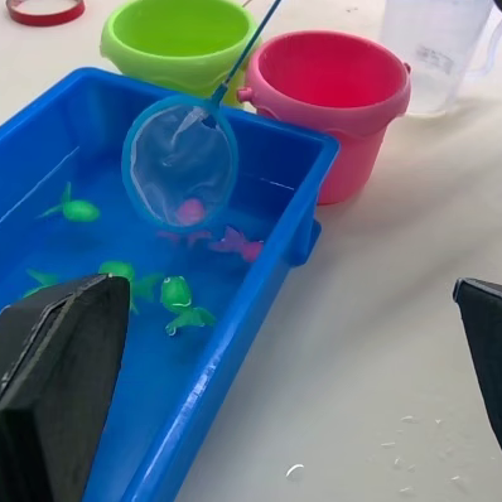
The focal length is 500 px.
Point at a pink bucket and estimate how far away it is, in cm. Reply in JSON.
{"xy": [338, 85], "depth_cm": 40.5}
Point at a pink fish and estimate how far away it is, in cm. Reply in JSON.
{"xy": [235, 242], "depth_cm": 33.5}
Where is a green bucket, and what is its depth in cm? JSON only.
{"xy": [196, 59], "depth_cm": 34.4}
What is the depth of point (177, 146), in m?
0.290
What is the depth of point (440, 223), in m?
0.387
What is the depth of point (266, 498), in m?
0.244
